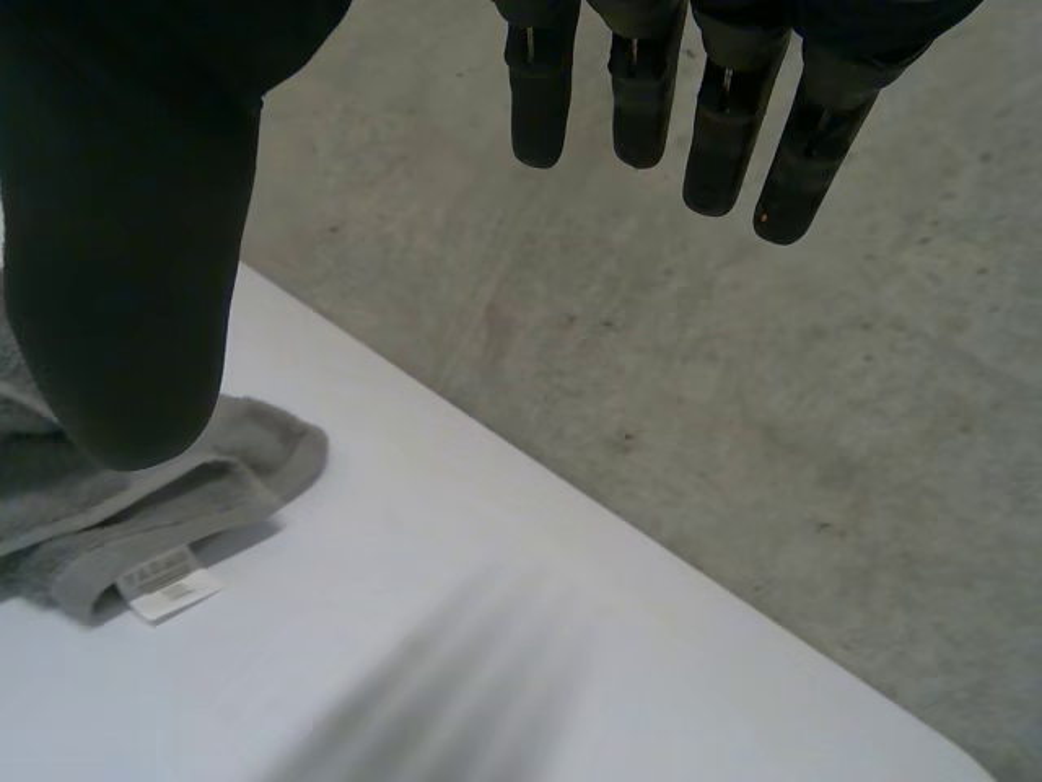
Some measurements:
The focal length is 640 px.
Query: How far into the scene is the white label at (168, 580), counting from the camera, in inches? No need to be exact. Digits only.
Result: 13
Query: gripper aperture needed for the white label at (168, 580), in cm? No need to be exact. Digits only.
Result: 4
